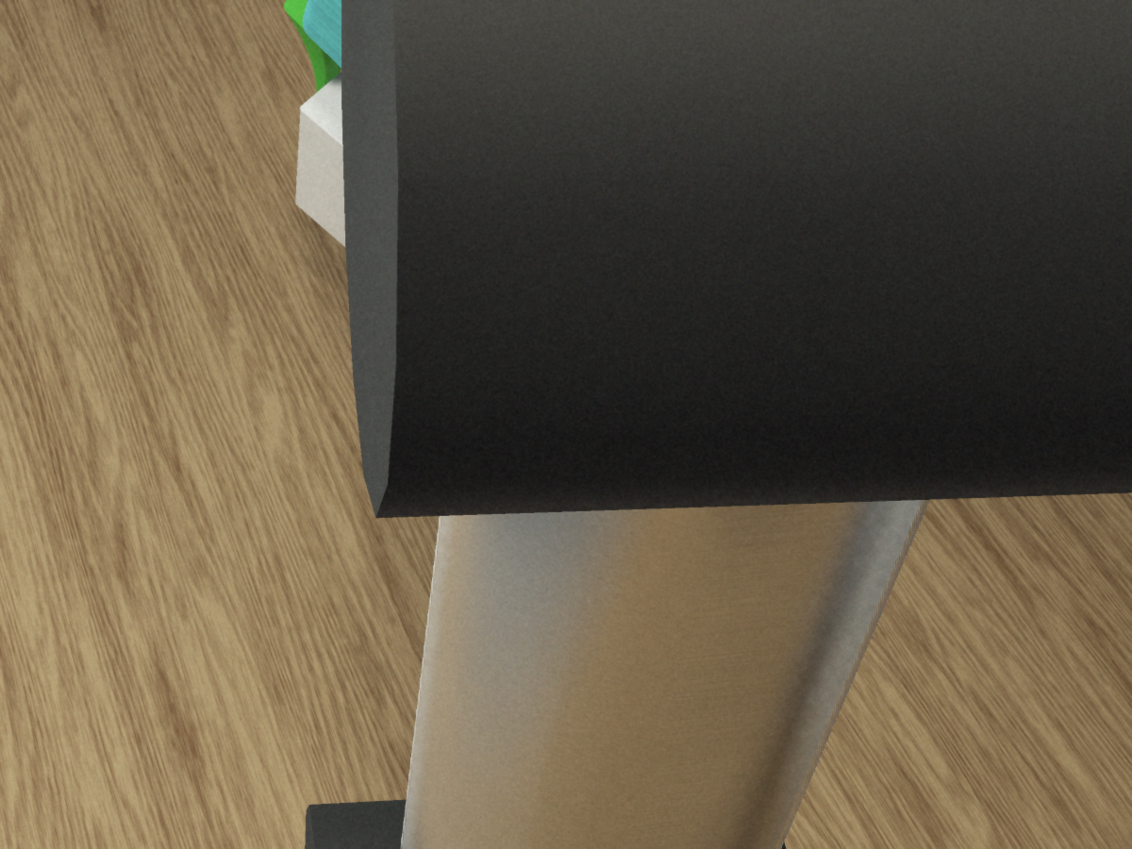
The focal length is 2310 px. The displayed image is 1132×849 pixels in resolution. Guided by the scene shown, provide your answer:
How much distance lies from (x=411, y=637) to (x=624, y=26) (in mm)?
665

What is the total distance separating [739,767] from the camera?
1.309 ft

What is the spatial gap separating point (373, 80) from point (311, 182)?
73.0 cm

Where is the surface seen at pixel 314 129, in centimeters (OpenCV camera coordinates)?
(-10.6, -12.5, 97.8)

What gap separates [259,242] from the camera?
112.8 cm

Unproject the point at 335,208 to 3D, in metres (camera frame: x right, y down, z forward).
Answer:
(-0.102, -0.096, 1.020)

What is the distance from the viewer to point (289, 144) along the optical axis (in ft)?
3.942

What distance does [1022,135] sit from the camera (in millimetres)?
275

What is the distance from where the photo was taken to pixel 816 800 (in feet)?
2.830

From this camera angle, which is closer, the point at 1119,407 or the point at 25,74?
the point at 1119,407

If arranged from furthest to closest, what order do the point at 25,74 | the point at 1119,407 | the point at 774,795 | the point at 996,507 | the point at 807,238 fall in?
the point at 25,74
the point at 996,507
the point at 774,795
the point at 1119,407
the point at 807,238

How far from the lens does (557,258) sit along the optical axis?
271mm

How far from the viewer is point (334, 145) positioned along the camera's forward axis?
3.201 feet

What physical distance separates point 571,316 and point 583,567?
3.30 inches

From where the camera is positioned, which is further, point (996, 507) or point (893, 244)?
point (996, 507)

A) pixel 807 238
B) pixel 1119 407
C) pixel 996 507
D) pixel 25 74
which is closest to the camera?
pixel 807 238

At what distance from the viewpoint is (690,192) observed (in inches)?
10.62

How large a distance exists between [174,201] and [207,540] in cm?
25.9

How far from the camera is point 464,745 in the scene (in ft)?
1.380

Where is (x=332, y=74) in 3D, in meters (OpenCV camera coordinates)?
(-0.098, -0.148, 0.974)

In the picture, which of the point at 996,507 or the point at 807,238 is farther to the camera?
the point at 996,507

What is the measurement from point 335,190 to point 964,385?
73.9 cm

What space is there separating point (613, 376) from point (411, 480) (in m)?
0.031
